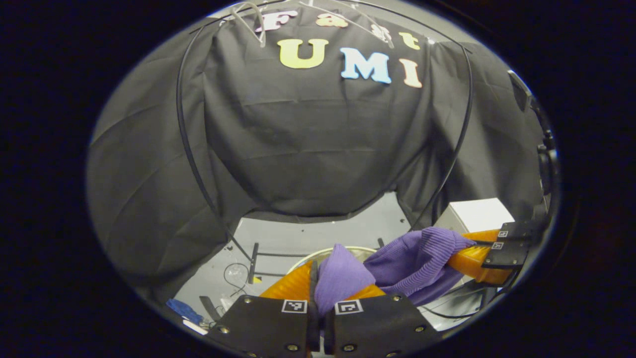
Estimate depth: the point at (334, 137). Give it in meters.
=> 0.902 m
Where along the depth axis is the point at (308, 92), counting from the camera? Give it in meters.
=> 0.748 m
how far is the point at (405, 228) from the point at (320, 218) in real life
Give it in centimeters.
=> 70.9 cm
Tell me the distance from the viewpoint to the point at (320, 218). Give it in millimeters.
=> 1224 mm
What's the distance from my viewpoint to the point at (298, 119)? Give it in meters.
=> 0.823 m
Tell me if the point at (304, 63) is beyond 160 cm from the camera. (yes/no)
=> No
